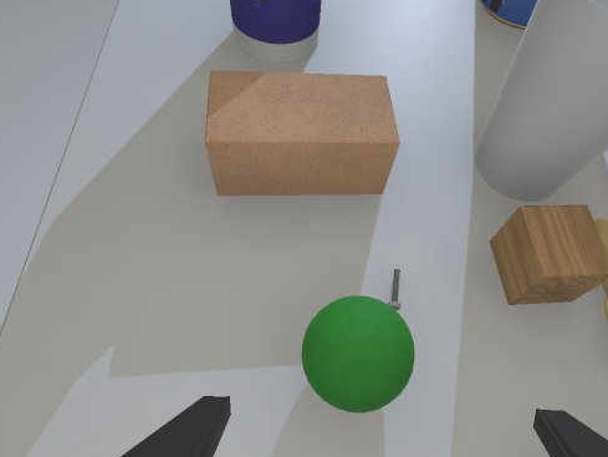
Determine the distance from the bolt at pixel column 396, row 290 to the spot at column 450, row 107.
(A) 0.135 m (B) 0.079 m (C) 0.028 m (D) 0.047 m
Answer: (A)
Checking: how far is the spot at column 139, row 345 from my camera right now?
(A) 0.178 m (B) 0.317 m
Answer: (A)
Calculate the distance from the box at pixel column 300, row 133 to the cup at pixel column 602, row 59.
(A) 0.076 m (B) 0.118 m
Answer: (B)
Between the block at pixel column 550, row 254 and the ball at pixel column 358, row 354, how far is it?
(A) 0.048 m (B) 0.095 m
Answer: (B)
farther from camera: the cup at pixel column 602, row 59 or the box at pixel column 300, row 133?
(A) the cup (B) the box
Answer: (B)
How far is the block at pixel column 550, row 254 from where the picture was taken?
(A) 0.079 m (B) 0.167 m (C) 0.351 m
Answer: (B)
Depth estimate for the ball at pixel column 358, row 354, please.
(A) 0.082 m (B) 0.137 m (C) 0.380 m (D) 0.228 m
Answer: (B)
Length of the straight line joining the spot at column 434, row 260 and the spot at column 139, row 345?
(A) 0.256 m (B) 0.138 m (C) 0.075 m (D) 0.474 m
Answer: (B)
